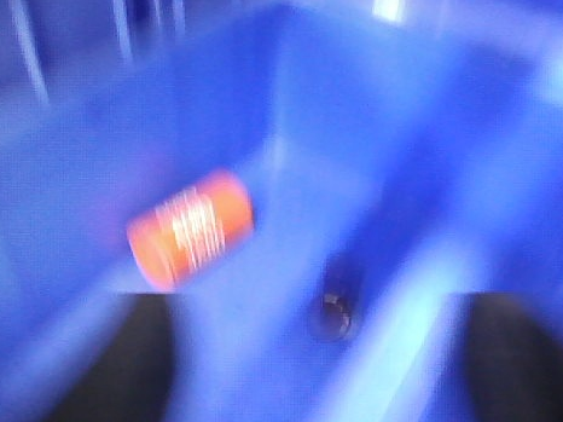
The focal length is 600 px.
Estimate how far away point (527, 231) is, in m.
0.469
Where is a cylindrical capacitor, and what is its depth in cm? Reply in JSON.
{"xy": [332, 312], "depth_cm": 42.1}
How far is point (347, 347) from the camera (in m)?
0.403
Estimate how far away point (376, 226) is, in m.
0.496
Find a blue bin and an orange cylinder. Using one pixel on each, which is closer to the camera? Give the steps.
Blue bin: pixel (501, 178), depth ~ 46.5 cm
Orange cylinder: pixel (190, 230), depth ~ 39.8 cm
Compare the depths: 39.8 < 46.5
Answer: orange cylinder
